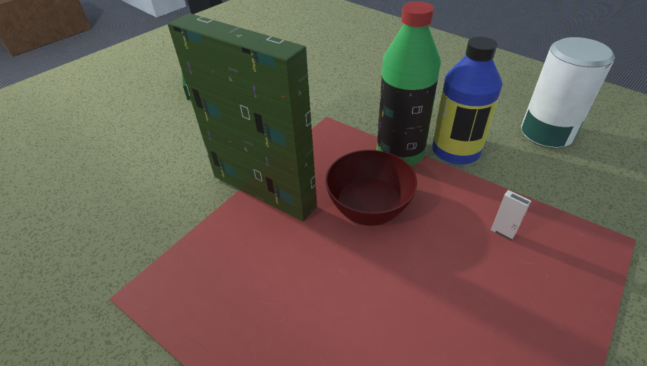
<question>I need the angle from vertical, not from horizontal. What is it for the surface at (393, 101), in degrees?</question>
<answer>0°</answer>
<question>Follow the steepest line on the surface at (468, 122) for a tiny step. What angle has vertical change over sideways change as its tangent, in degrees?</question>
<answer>90°</answer>
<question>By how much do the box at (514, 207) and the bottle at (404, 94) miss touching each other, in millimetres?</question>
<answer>122 mm</answer>
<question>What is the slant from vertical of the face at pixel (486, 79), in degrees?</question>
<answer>33°</answer>
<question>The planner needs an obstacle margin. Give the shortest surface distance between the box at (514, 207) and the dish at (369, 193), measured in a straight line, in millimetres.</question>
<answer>83 mm</answer>
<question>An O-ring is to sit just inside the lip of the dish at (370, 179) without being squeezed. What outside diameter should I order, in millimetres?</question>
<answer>95 mm</answer>
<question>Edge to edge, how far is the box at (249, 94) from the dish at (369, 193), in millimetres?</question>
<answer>11 mm</answer>
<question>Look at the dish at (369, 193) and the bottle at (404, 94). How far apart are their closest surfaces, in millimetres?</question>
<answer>21 mm</answer>
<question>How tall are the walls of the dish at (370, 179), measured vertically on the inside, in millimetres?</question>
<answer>34 mm</answer>
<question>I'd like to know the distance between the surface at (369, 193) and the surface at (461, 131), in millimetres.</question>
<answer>130 mm</answer>
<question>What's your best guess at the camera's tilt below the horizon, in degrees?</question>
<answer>45°</answer>
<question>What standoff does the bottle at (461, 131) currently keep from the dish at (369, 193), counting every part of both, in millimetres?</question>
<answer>72 mm</answer>
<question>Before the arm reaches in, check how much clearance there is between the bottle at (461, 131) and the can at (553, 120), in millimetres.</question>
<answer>63 mm</answer>
